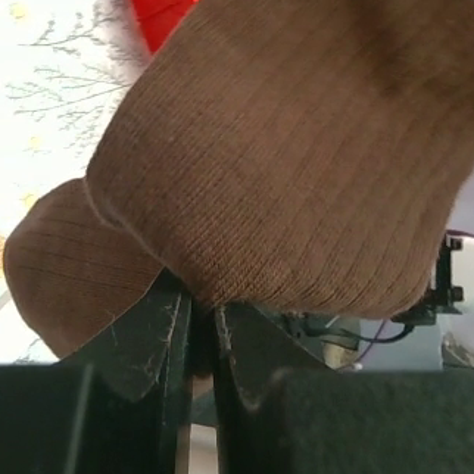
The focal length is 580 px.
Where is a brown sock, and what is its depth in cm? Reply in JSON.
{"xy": [290, 155], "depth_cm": 12.2}
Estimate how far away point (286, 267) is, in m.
0.116
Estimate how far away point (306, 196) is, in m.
0.122
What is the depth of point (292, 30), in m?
0.126
